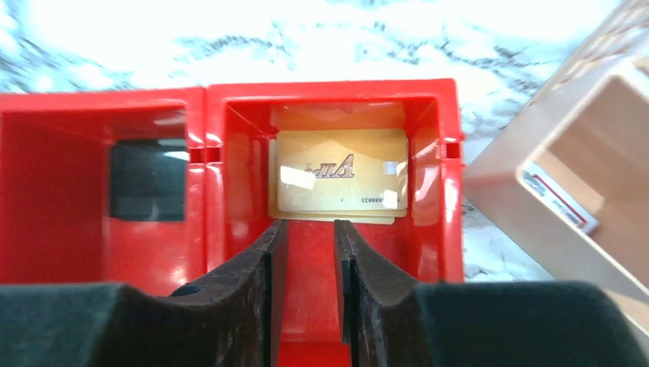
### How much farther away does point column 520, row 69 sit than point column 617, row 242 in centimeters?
3.5 centimetres

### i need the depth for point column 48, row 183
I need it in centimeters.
19.4 centimetres

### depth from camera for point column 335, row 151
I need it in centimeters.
22.0 centimetres

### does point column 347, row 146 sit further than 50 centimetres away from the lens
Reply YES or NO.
NO

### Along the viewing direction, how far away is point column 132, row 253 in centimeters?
23.7 centimetres

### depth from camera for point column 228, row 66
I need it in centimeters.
23.9 centimetres

